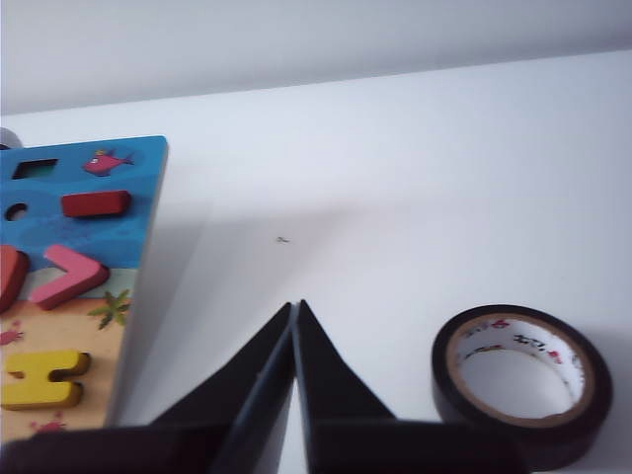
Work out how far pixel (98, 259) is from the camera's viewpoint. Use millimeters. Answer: Roughly 231 millimeters.
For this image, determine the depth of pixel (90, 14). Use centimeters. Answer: It's 49.4 centimeters away.
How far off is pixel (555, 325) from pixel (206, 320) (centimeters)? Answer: Somewhere around 16.8 centimeters.
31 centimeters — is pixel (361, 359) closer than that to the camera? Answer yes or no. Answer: yes
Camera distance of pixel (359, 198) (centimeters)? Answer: Roughly 31.7 centimeters from the viewpoint.
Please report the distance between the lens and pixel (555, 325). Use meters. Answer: 0.185 meters from the camera.
